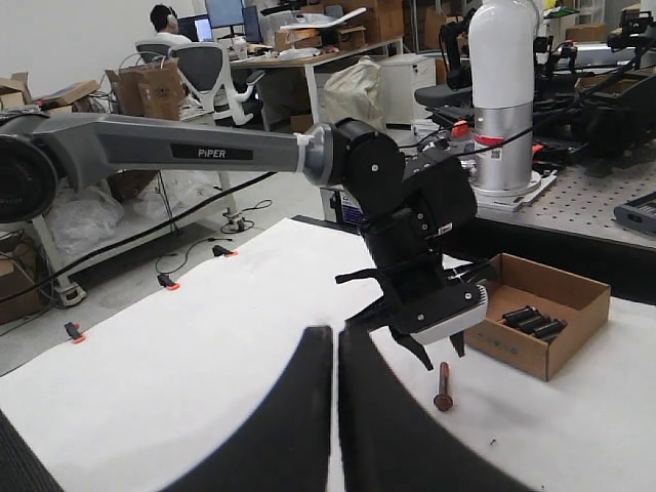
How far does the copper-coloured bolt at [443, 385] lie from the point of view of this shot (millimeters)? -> 555
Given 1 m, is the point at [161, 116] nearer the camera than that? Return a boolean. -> False
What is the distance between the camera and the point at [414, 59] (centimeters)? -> 391.3
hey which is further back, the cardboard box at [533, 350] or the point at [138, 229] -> point at [138, 229]
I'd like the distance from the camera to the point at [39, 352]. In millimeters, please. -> 2080
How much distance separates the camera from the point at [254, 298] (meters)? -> 0.800
